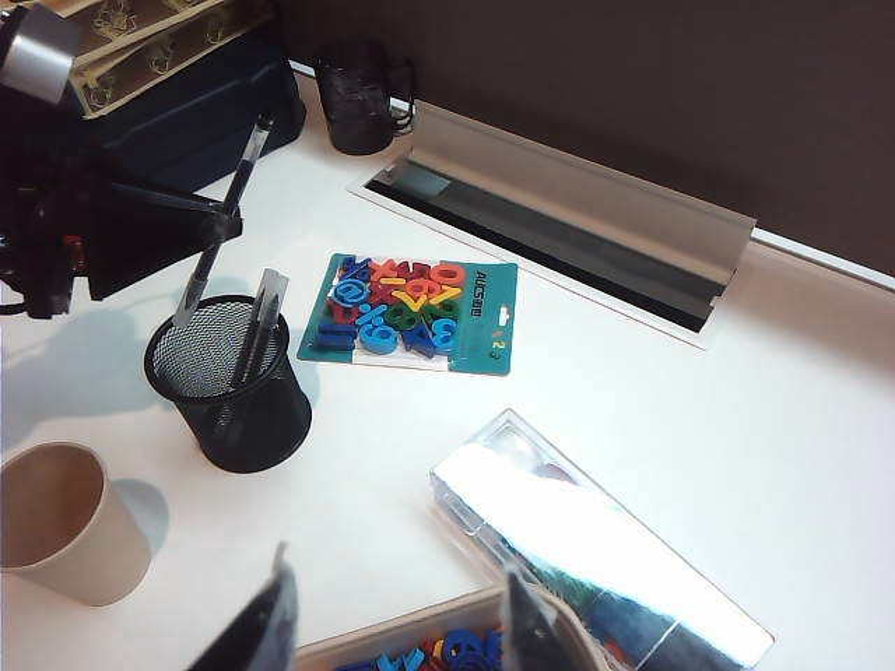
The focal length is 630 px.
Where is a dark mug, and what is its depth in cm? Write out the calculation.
Pixel: (355, 70)
Edges: (322, 104), (414, 83)
Size in pixels = √((414 − 322)² + (104 − 83)²) = 94 px
Physical size ≈ 10.4 cm
Distance from the camera = focal length × physical size ÷ size in pixels = 630 × 10.4 ÷ 94 = 69.7 cm
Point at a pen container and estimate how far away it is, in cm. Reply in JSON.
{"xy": [249, 422], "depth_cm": 42.4}
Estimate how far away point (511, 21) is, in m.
0.591
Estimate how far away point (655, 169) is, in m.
0.609
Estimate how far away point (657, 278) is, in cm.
58.3
